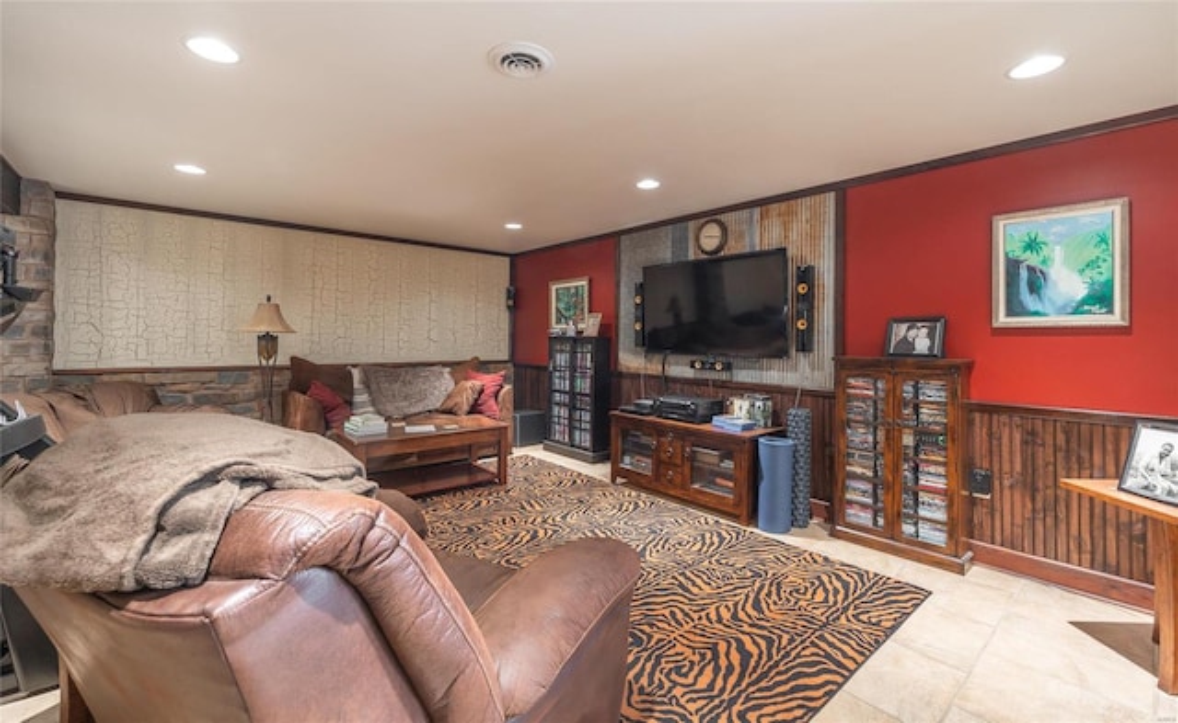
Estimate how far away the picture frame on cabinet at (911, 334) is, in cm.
311.5
